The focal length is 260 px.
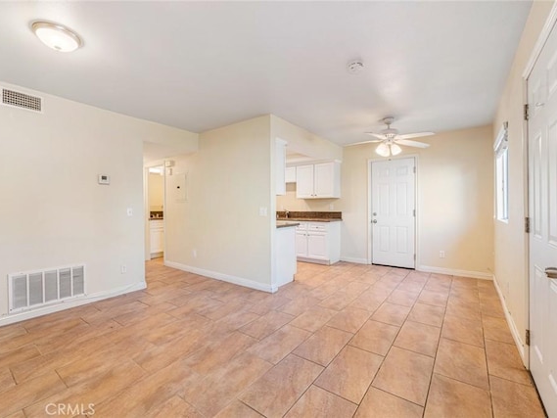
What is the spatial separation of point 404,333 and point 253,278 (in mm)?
2096

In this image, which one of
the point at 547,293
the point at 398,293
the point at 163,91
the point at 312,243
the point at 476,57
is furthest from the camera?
the point at 312,243

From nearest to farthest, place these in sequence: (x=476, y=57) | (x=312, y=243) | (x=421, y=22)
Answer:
(x=421, y=22), (x=476, y=57), (x=312, y=243)

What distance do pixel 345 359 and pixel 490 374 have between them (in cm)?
101

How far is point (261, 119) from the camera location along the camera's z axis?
3.75m

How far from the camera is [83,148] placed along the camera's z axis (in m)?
3.17

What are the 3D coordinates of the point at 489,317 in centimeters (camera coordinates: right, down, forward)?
(227, 117, 290)

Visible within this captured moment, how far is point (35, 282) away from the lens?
2782 millimetres

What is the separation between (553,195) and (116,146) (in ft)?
14.1

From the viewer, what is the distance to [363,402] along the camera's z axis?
1.64 metres

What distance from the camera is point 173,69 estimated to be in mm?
2414

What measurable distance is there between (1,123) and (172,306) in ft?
8.77

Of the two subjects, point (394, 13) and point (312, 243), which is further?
point (312, 243)

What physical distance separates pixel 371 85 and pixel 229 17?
5.56ft

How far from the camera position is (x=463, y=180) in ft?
14.9

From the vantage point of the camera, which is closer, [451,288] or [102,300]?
[102,300]

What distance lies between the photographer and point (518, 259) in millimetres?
2262

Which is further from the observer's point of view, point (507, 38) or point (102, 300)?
point (102, 300)

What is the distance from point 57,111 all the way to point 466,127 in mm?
5911

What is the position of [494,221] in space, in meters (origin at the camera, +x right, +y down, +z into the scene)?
(3.30, 0.19, 4.13)

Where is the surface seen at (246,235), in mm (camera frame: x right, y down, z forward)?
(-506, 405, 3963)

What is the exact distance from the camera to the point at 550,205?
1498mm

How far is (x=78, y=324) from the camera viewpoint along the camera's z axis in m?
2.62
